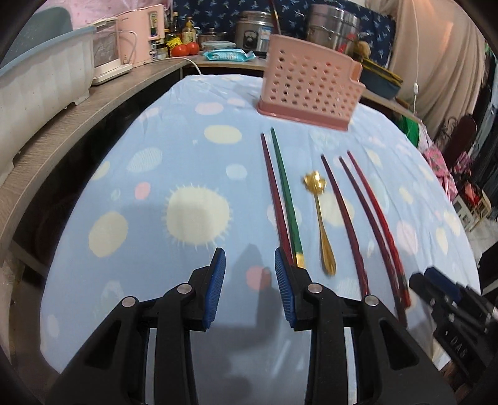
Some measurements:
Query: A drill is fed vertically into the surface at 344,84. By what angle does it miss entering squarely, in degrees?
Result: 88
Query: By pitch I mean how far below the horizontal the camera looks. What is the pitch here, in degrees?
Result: 51
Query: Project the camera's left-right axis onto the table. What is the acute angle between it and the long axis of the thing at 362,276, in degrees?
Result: 72
